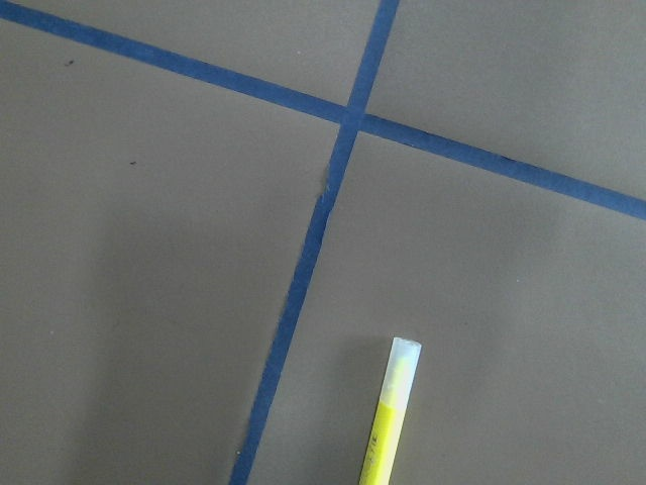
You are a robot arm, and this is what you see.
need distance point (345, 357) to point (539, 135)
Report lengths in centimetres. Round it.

About 16 centimetres.

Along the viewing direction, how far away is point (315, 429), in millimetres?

About 267 millimetres.

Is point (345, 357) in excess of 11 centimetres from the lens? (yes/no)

Yes.

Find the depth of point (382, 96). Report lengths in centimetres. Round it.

About 26 centimetres.

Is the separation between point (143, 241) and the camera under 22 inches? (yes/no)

Yes.

